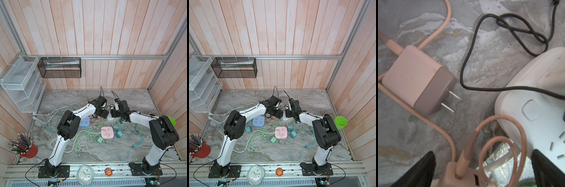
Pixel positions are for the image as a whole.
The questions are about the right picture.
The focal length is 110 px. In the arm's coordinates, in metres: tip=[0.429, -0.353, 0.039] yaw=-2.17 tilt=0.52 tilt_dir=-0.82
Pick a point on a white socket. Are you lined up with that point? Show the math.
White socket: at (538, 122)
Where the gripper would land: (479, 144)
Gap right in the image ≈ 0.051 m
Gap up in the image ≈ 0.028 m
Image right, in the arm's axes = (cos(yaw), sin(yaw)) = (cos(-2.17), sin(-2.17)) = (-0.564, -0.826)
Image up, in the arm's axes = (-sin(yaw), cos(yaw)) = (0.826, -0.564)
Move = gap right · image right + gap up · image up = 0.051 · (-0.564, -0.826) + 0.028 · (0.826, -0.564) = (-0.006, -0.058) m
New position = tip + move = (0.429, -0.353) + (-0.006, -0.058) = (0.423, -0.411) m
Distance to move = √((-0.006)² + (-0.058)²) = 0.058 m
Lined up (within 0.02 m)? 0.058 ≥ 0.02, so no
